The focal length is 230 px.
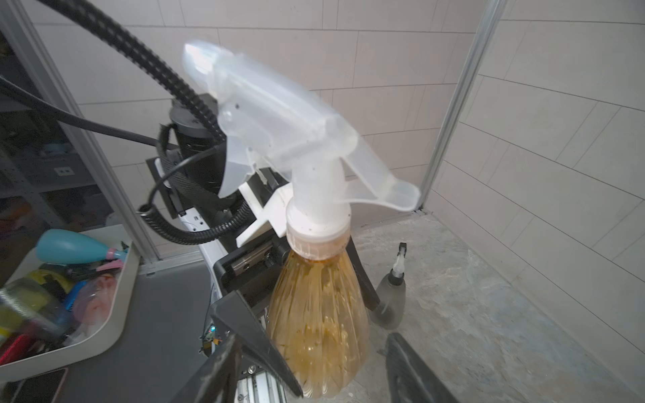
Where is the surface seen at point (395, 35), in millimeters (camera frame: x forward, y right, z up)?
(585, 216, 433)

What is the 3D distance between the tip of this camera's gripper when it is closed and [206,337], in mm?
556

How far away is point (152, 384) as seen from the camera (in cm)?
47.1

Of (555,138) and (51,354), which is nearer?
(51,354)

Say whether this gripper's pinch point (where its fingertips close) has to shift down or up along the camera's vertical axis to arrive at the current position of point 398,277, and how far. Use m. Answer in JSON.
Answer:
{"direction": "down", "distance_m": 0.081}

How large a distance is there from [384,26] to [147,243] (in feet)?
2.802

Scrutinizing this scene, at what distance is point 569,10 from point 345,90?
48.9 centimetres

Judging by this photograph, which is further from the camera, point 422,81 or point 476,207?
point 476,207

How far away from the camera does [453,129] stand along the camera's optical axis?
2.582ft

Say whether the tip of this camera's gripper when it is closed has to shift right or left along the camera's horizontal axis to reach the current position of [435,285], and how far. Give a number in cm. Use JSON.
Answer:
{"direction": "right", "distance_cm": 36.7}

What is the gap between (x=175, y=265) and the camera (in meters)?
0.698

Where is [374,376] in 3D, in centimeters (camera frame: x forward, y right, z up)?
(49.7, 13.7, -33.3)

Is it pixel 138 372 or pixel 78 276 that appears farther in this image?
pixel 78 276

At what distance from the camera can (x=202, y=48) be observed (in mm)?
81

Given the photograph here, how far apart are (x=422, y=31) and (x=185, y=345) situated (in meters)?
0.949

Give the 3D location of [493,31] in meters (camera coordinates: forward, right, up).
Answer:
(0.624, 0.501, 0.471)

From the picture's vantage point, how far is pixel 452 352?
21.15 inches

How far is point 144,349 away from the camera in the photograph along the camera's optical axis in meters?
0.521

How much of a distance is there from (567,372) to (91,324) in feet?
3.603

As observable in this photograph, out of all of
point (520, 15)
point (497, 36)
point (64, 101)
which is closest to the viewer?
point (64, 101)

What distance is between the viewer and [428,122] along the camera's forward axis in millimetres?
774

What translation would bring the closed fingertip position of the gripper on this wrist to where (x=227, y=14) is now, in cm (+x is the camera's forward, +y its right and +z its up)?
(36.5, -17.4, 43.0)

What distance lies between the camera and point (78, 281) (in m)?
0.589

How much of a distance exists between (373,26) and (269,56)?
0.877 feet

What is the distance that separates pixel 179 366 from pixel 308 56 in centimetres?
73.0

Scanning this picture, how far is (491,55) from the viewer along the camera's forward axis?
639mm

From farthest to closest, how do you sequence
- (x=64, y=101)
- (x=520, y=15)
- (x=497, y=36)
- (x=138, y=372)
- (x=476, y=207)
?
(x=476, y=207), (x=497, y=36), (x=520, y=15), (x=138, y=372), (x=64, y=101)
